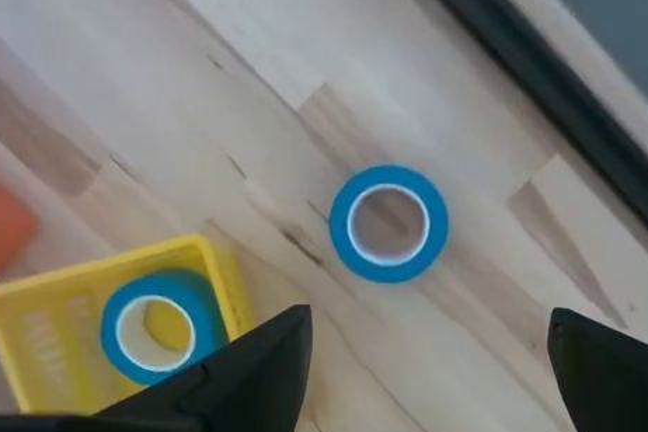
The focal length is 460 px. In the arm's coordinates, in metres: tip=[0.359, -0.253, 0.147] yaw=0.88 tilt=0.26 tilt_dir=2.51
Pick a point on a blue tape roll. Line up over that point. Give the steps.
Blue tape roll: at (380, 268)
Where the gripper would land: (414, 260)
Error right in the picture ≈ -0.018 m
Error up in the picture ≈ -0.005 m
Picture right, in the arm's axes = (cos(yaw), sin(yaw)) = (cos(0.88), sin(0.88)) = (0.637, 0.771)
Picture up, in the arm's axes = (-sin(yaw), cos(yaw)) = (-0.771, 0.637)
Move = error right * picture right + error up * picture up = -0.018 * (0.637, 0.771) + (-0.005) * (-0.771, 0.637) = (-0.008, -0.017) m
Goal = tip + move = (0.359, -0.253) + (-0.008, -0.017) = (0.351, -0.270) m
Length of the move = sqrt((-0.008)^2 + (-0.017)^2) = 0.019 m
Lined up already (within 0.02 m)? 0.019 < 0.02, so yes
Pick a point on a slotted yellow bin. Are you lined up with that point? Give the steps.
Slotted yellow bin: at (41, 309)
Where the gripper would land: (414, 260)
Error right in the picture ≈ -0.190 m
Error up in the picture ≈ -0.025 m
Picture right, in the arm's axes = (cos(yaw), sin(yaw)) = (cos(0.88), sin(0.88)) = (0.637, 0.771)
Picture up, in the arm's axes = (-sin(yaw), cos(yaw)) = (-0.771, 0.637)
Move = error right * picture right + error up * picture up = -0.190 * (0.637, 0.771) + (-0.025) * (-0.771, 0.637) = (-0.102, -0.162) m
Goal = tip + move = (0.359, -0.253) + (-0.102, -0.162) = (0.257, -0.415) m
Length of the move = sqrt((-0.102)^2 + (-0.162)^2) = 0.191 m
Lined up (within 0.02 m)? 0.191 >= 0.02, so no
